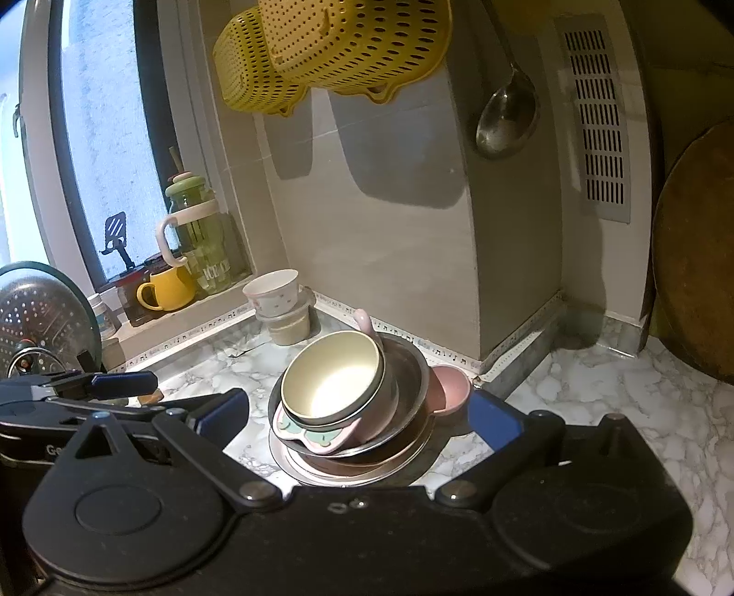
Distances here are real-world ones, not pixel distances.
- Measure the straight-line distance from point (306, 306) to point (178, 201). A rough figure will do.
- I'd say 34 cm.
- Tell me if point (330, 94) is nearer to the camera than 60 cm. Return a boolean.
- true
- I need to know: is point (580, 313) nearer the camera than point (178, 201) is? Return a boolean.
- true
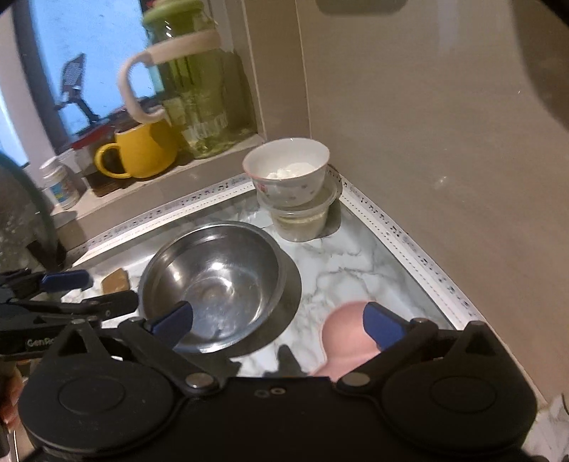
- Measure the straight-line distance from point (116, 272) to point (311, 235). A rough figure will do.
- I'd say 33 cm.
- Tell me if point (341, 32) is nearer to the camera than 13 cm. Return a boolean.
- false
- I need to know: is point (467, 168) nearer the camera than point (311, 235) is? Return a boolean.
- true
